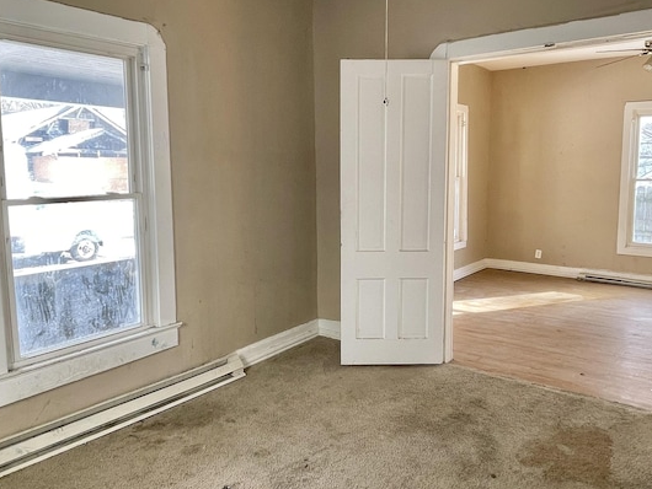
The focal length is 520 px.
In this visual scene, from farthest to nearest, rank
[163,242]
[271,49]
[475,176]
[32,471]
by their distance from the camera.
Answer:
[475,176] → [271,49] → [163,242] → [32,471]

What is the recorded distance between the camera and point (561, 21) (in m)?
3.07

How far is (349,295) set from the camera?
3.74 meters

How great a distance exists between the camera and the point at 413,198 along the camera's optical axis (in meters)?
3.59

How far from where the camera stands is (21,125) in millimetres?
2558

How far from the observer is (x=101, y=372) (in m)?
2.96

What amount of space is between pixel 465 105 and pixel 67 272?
521cm

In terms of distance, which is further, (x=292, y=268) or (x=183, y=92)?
(x=292, y=268)

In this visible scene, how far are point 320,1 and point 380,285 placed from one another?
7.53ft

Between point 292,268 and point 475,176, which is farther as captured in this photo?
point 475,176

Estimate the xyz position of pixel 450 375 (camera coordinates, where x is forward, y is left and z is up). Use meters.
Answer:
(3.60, -0.86, -0.90)

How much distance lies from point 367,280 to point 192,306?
47.6 inches

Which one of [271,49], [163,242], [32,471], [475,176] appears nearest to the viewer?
[32,471]

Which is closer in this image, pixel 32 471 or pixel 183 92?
pixel 32 471

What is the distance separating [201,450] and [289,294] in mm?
1674

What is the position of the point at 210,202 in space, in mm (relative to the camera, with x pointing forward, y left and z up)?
(3469, 763, 283)

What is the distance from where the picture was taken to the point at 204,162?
3402 millimetres

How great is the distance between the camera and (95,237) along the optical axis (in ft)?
9.63

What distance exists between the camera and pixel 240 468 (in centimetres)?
252

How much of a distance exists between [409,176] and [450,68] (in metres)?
0.79

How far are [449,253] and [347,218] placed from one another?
78 centimetres

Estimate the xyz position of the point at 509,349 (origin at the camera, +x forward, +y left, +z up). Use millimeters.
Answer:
(4116, -1453, -829)

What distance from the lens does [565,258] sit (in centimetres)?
679
